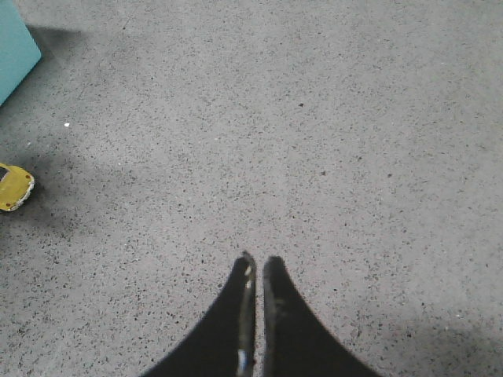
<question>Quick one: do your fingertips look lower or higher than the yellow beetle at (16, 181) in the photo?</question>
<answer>lower</answer>
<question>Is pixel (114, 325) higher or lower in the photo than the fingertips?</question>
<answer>lower</answer>
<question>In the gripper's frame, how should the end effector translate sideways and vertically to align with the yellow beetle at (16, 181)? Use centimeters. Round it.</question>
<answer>left: 23 cm, down: 6 cm</answer>
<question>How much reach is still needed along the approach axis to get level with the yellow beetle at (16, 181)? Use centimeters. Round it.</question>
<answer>26 cm</answer>
